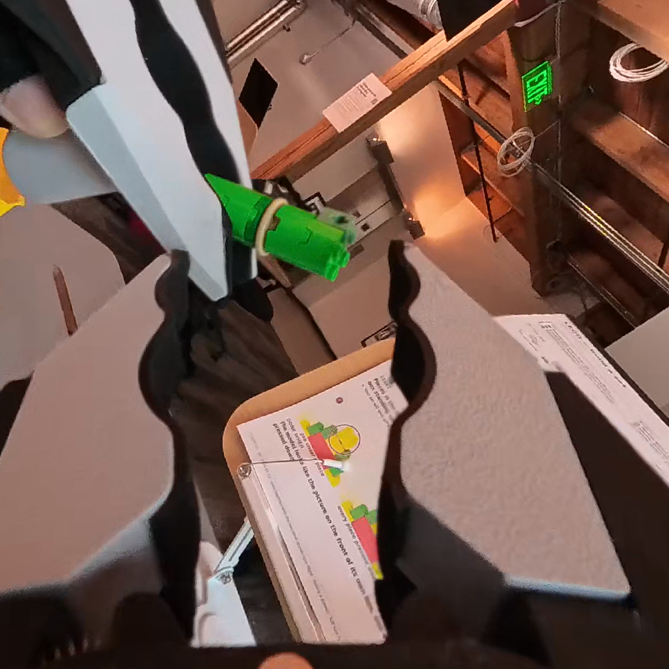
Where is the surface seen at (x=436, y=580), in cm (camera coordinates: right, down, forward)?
(1.2, 3.0, 7.3)

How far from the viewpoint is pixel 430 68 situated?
371.0 centimetres

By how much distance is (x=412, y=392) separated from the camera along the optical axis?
104 millimetres

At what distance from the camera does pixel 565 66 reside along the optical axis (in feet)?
14.12

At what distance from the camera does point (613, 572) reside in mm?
68

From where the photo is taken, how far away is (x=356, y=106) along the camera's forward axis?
3.75 metres

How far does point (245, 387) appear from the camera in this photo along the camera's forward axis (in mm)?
3722

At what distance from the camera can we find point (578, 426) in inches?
3.41

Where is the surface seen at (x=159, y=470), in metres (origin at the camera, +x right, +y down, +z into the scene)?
(-0.024, 0.018, 0.075)

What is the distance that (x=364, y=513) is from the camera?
493 millimetres

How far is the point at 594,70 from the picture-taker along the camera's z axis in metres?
4.42

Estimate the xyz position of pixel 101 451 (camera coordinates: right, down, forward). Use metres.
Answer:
(-0.033, 0.016, 0.077)
